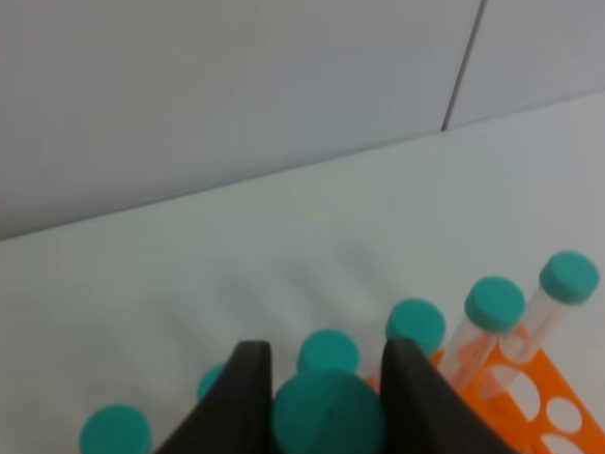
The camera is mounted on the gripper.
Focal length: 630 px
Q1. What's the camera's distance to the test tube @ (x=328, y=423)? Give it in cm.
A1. 10.5 centimeters

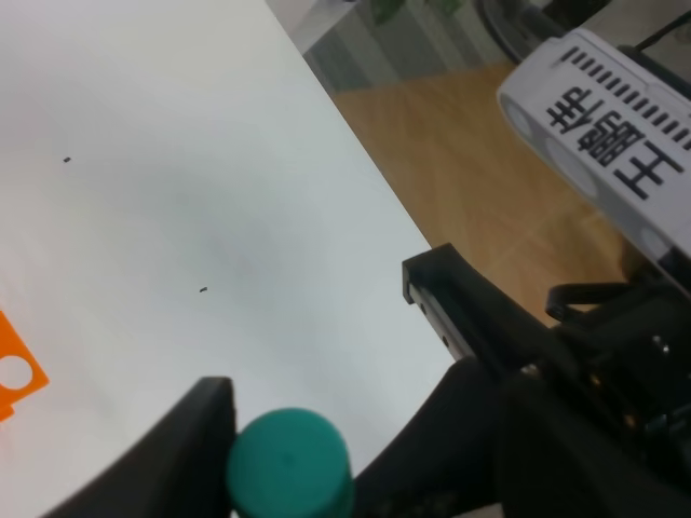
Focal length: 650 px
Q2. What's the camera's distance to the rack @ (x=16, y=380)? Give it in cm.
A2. 29.2 centimeters

